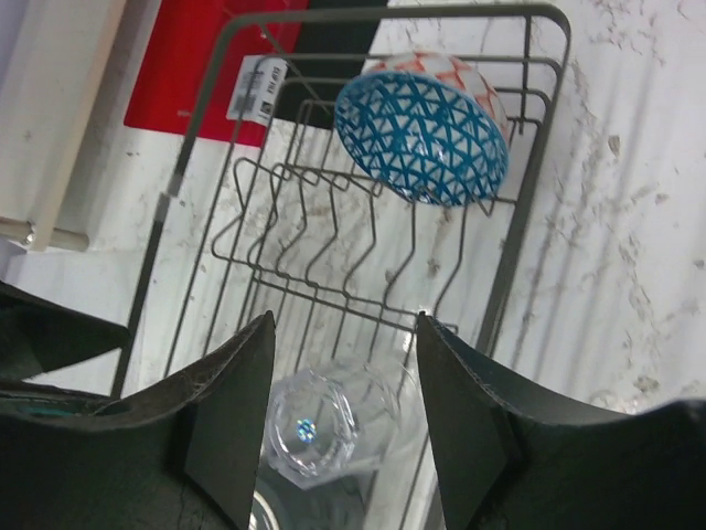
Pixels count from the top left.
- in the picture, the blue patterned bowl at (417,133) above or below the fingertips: Above.
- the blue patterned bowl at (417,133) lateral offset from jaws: Right: 5.3 cm.
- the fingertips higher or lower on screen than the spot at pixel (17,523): Higher.
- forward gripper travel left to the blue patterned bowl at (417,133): 20.5 cm.
